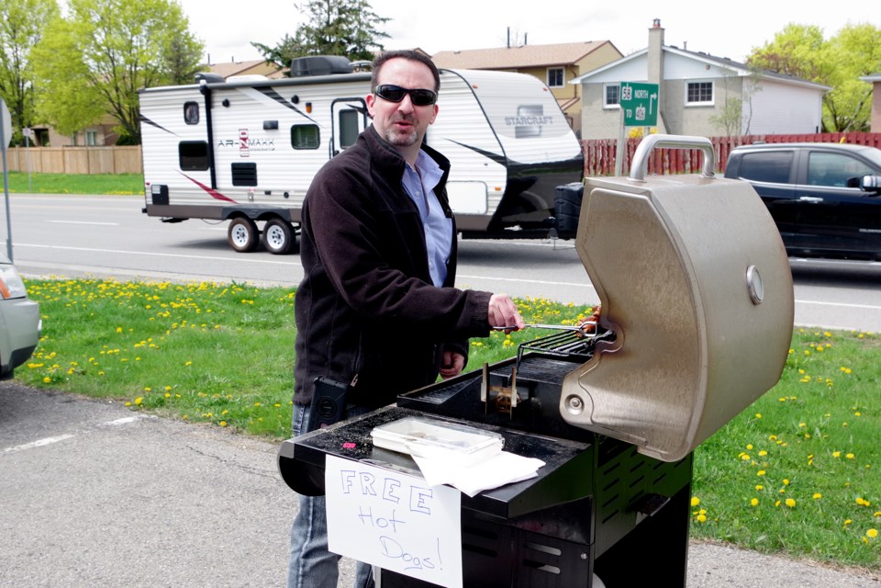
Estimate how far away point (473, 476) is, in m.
1.90
